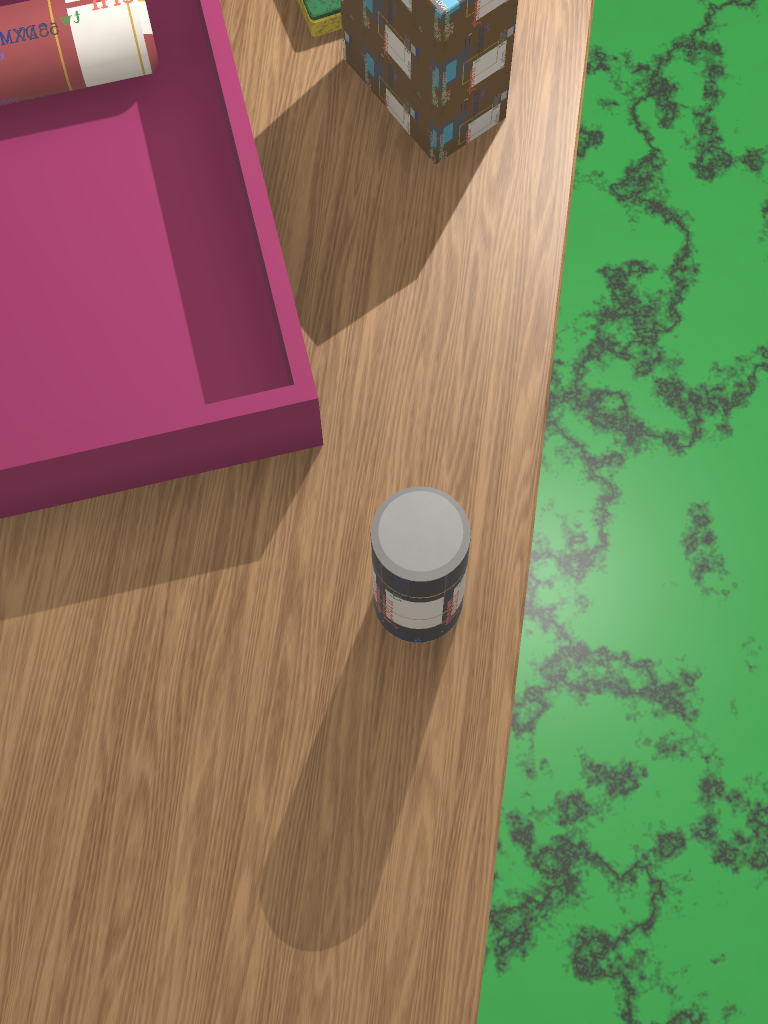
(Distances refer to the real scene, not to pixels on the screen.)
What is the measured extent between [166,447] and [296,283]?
159 mm

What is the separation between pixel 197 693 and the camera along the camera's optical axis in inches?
41.57

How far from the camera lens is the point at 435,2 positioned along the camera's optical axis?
3.330 feet

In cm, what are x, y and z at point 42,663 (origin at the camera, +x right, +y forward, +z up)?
(-20.3, 106.3, -9.0)

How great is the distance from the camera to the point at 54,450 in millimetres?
1026

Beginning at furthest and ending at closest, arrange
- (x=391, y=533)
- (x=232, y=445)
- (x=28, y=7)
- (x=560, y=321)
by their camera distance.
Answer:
(x=560, y=321) → (x=28, y=7) → (x=232, y=445) → (x=391, y=533)

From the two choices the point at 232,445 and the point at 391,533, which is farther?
the point at 232,445

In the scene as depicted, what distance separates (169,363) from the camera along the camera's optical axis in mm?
1122

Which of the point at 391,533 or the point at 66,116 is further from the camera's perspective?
the point at 66,116

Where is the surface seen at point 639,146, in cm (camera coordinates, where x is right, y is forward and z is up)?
(29.1, 204.0, 41.6)

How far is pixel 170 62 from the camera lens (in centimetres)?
119.4

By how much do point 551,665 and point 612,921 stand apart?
0.864 feet

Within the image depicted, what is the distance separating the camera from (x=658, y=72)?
2.07 metres

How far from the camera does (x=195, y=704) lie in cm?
105.4

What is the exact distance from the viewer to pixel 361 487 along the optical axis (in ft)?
3.60

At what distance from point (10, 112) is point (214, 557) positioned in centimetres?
33.9

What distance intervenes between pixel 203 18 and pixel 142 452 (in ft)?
0.97

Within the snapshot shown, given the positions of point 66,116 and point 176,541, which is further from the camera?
point 66,116

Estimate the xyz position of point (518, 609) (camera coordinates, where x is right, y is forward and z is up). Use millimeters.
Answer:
(80, 1071, -58)

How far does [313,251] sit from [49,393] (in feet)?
0.63

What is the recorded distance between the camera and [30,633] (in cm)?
106.9

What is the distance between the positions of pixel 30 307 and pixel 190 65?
0.20m

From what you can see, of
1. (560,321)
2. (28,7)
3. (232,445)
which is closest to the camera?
(232,445)
